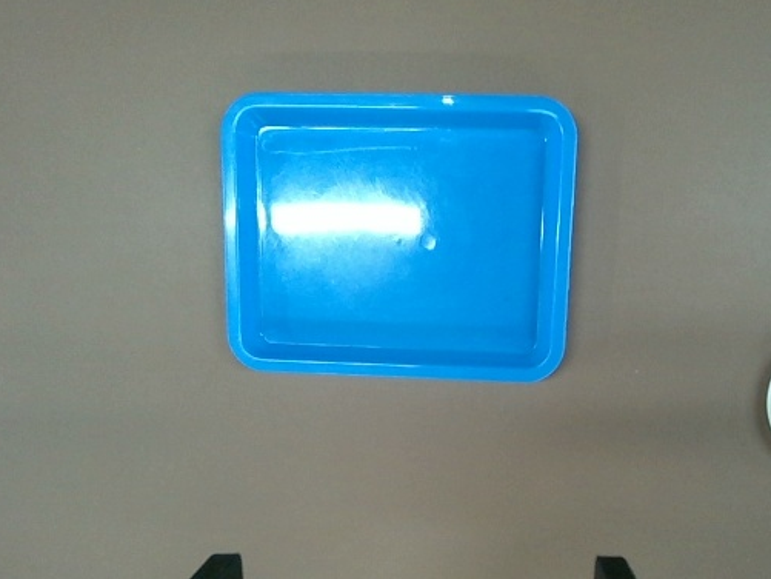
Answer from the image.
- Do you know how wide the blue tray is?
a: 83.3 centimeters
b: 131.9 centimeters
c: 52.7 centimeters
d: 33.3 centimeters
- d
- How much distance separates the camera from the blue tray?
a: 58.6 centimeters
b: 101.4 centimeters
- a
